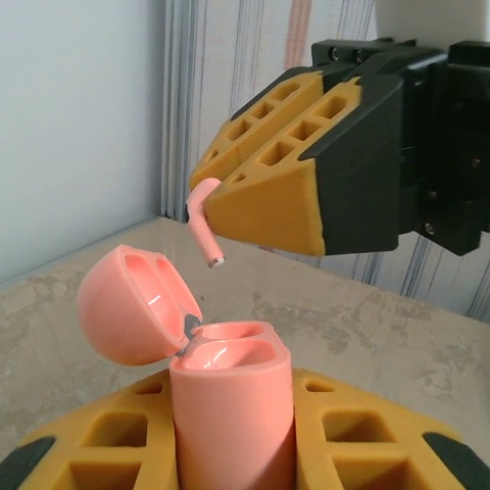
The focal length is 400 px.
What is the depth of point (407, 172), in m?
0.140
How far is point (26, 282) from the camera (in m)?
0.617
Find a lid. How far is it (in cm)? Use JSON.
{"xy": [127, 304], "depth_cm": 6.1}
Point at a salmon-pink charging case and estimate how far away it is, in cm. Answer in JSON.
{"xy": [228, 434], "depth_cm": 5.9}
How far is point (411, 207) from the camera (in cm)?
14.7
